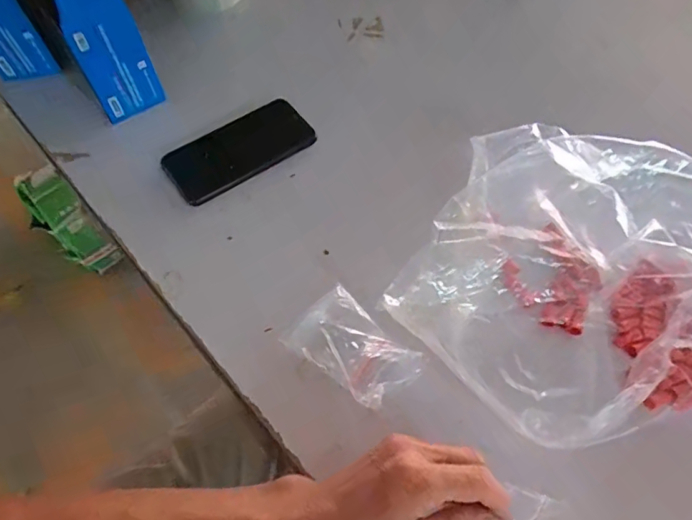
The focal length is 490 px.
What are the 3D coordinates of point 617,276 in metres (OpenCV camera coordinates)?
(0.248, 0.015, 0.450)

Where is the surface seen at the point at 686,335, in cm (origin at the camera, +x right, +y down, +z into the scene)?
(26.9, 6.0, 38.9)

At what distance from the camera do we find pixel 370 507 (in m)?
0.31

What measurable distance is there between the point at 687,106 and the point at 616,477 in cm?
58.9

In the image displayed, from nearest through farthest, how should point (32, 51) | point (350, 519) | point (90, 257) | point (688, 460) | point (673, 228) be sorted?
point (350, 519) < point (688, 460) < point (673, 228) < point (32, 51) < point (90, 257)

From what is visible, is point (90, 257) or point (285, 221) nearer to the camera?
point (285, 221)

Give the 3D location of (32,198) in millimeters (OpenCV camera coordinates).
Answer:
(-835, -164, 1311)

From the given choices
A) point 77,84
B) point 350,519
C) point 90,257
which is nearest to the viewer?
point 350,519

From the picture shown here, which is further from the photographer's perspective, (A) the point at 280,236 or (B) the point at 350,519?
(A) the point at 280,236

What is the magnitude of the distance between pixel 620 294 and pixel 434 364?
188 mm

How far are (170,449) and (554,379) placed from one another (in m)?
0.40

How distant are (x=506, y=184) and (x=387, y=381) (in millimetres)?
211

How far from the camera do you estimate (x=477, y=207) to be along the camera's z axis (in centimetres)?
47.1

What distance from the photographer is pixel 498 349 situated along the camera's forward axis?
0.43 meters

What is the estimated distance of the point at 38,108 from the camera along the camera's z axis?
716 mm

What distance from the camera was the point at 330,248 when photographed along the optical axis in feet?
1.98

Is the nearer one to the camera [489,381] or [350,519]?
[350,519]

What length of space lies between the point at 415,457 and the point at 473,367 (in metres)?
0.13

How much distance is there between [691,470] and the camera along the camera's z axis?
0.39m

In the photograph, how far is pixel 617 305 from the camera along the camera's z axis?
0.44 m

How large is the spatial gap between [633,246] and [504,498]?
0.27 meters

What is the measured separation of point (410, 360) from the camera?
1.333ft

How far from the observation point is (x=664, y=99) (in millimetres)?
723
